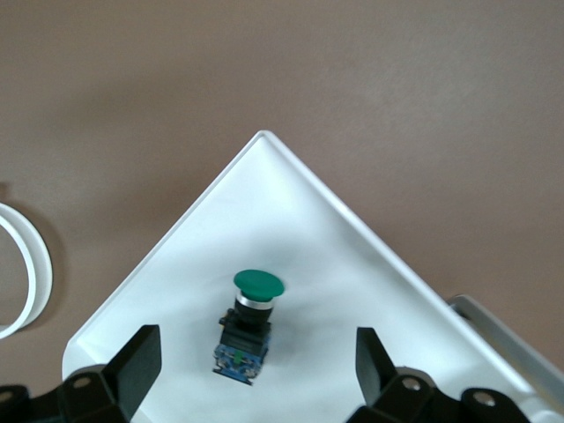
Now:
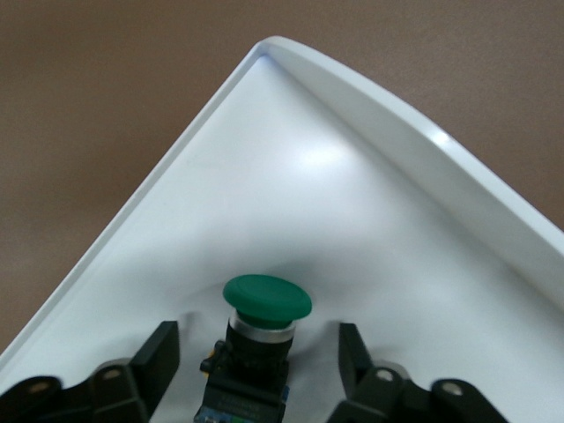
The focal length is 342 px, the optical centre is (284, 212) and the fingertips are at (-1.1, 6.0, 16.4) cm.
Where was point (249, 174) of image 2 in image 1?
[252, 207]
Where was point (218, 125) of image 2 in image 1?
[234, 177]
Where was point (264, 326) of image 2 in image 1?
[257, 300]
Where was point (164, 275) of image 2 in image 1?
[197, 267]
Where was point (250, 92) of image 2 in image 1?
[254, 157]
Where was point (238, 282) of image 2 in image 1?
[242, 274]
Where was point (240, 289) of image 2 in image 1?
[243, 278]
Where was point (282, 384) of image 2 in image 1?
[265, 333]
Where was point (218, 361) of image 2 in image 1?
[229, 319]
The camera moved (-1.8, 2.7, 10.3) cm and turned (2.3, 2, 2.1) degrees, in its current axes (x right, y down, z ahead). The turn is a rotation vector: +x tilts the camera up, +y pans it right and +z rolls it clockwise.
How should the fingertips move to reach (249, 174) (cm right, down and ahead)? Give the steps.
Same point in image 1: (252, 207)
Lens distortion: small
With the camera's turn undone = (252, 207) rotated by (-2.3, -2, -2.1) degrees = (240, 222)
Disparity in y = 222 − 174 = 48 px
Pixels from centre = 222 − 212 = 10 px
Depth = (focal length × move down − pixels from centre × move ahead) ÷ disparity = (342 × 2.7 − 10 × 10.3) ÷ 48 = (923.4 − 103) ÷ 48 = 820.4 ÷ 48 = 17.1 cm
Right of the camera = (x − centre x) × depth ÷ focal length = (249 − 284) × 17.1 ÷ 342 = -1.8 cm
Down from the camera = (y − centre y) × depth ÷ focal length = (174 − 212) × 17.1 ÷ 342 = -1.9 cm
From the fingertips = (right, down, depth) − fingertips = (-1.8, -1.9, 17.1) − (-1.1, 6.0, 16.4) = (-0.7, -7.9, 0.7) cm
Between the fingers? no
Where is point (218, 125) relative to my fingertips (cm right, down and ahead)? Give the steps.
Same point in image 1: (234, 177)
Lens distortion: small
With the camera's turn undone = (234, 177) rotated by (-2.3, -2, -2.1) degrees = (221, 193)
Disparity in y = 193 − 125 = 68 px
Pixels from centre = 193 − 212 = -19 px
Depth = (focal length × move down − pixels from centre × move ahead) ÷ disparity = (342 × 2.7 − (-19) × 10.3) ÷ 68 = (923.4 − (-195.7)) ÷ 68 = 1119.1 ÷ 68 = 16.5 cm
Right of the camera = (x − centre x) × depth ÷ focal length = (218 − 284) × 16.5 ÷ 342 = -3.2 cm
Down from the camera = (y − centre y) × depth ÷ focal length = (125 − 212) × 16.5 ÷ 342 = -4.2 cm
From the fingertips = (right, down, depth) − fingertips = (-3.2, -4.2, 16.5) − (-1.1, 6.0, 16.4) = (-2.1, -10.2, 0.1) cm
Between the fingers? no
